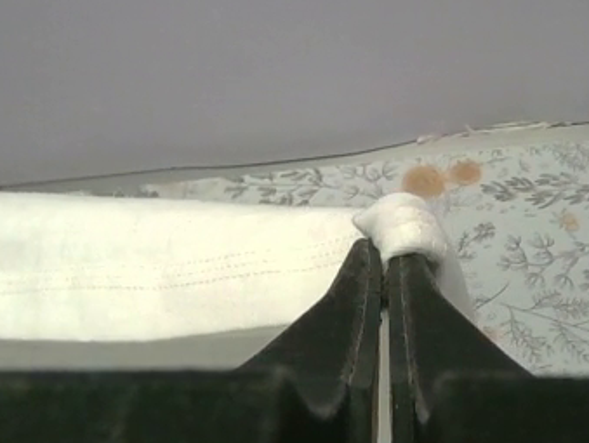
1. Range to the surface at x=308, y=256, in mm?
About 162 millimeters
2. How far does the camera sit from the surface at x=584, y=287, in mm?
About 538 millimeters
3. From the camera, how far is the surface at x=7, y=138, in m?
About 0.716 meters
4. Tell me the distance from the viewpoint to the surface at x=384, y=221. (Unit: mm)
About 142 millimeters
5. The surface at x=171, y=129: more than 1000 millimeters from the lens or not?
No
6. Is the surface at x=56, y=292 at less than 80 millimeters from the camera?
No
